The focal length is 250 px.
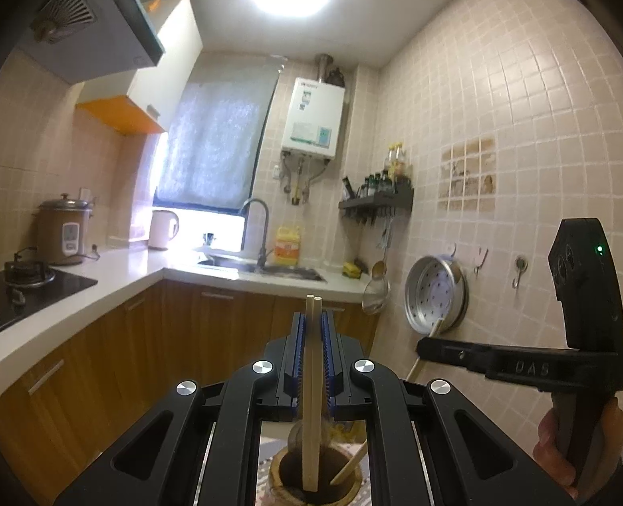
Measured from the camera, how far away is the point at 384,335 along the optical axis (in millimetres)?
1057

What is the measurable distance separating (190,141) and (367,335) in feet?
5.19

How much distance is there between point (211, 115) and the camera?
1.37 meters

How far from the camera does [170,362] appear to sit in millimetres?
962

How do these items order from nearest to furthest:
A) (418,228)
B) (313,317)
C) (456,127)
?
(313,317)
(456,127)
(418,228)

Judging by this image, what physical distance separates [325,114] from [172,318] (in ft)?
4.72

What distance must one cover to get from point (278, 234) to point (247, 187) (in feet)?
1.21

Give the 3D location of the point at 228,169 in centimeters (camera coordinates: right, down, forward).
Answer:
(-52.9, -53.6, 145.0)

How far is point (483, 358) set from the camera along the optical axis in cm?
10.6

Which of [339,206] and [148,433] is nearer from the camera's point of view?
[148,433]

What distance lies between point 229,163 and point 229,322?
3.280ft

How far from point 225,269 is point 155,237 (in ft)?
1.83

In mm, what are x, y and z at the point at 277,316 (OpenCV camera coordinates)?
(-147, 273, 1037)

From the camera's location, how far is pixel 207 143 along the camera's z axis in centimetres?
139.6

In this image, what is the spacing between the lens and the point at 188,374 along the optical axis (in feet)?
3.25

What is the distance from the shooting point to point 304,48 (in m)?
1.28

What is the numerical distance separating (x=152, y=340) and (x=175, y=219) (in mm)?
750

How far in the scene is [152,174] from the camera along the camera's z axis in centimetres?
127.8

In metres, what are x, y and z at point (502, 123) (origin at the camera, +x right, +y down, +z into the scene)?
(0.567, -0.391, 0.490)

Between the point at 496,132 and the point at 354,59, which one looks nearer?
the point at 496,132

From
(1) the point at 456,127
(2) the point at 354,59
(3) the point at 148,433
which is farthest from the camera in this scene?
(2) the point at 354,59

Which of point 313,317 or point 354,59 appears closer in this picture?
point 313,317

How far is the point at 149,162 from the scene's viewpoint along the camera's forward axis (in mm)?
1194
